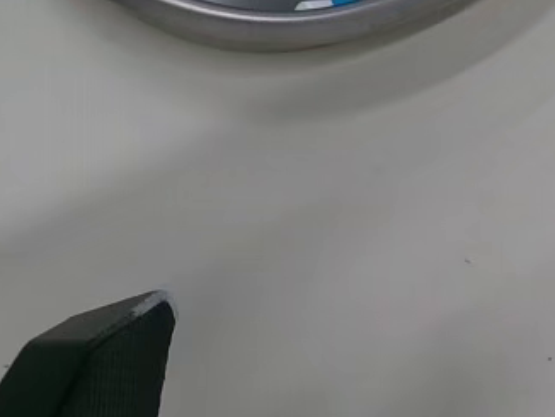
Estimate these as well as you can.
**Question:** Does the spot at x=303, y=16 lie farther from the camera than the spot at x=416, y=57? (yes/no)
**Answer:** No.

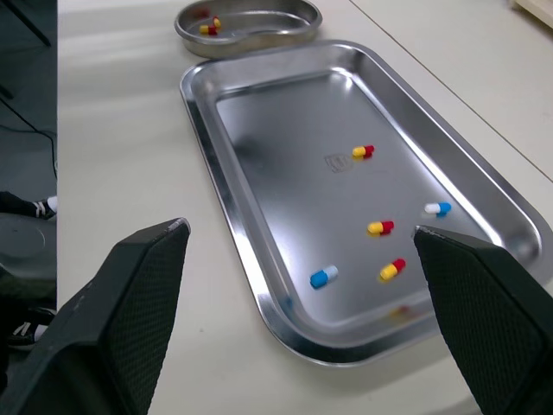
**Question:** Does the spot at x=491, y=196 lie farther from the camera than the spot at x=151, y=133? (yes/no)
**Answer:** No.

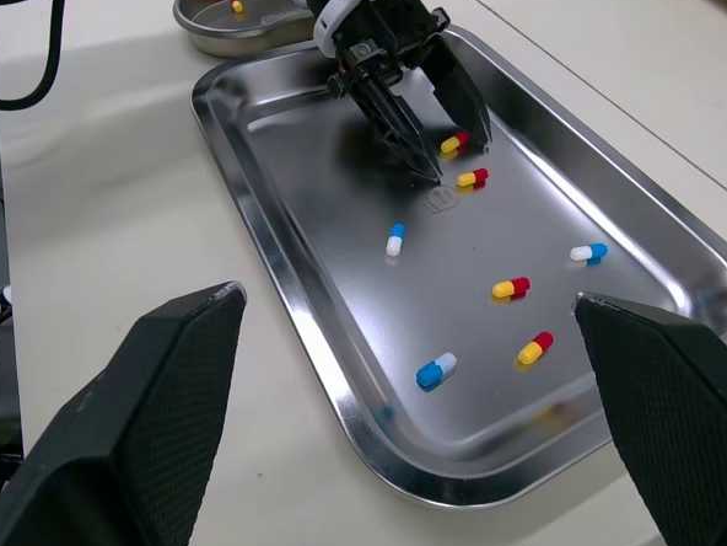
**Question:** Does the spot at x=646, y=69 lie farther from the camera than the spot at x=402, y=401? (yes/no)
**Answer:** Yes.

